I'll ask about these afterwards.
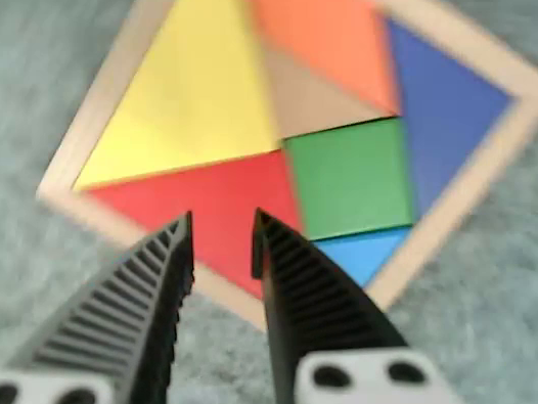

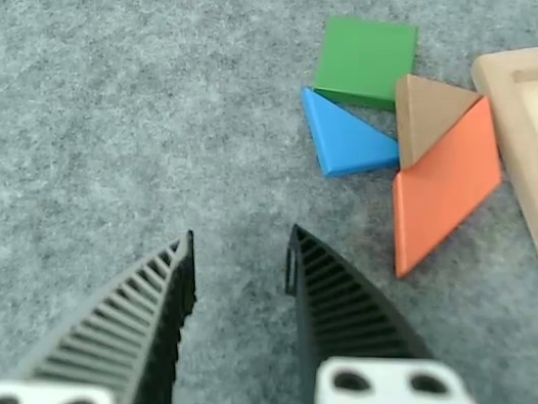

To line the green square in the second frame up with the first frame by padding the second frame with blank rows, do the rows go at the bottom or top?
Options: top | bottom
top
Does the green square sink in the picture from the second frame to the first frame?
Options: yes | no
yes
